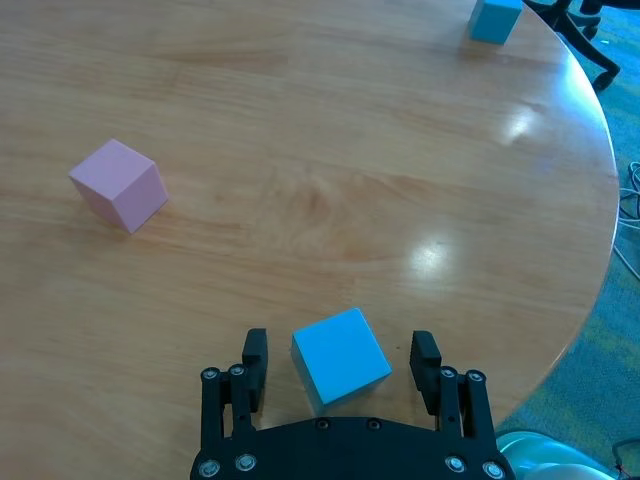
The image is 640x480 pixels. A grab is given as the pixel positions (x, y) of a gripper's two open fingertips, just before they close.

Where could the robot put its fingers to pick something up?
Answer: [[111, 259], [135, 146]]

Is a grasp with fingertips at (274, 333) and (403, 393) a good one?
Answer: Yes

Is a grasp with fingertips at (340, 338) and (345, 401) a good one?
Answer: No

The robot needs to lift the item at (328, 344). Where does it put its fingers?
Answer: [[279, 392], [387, 344]]

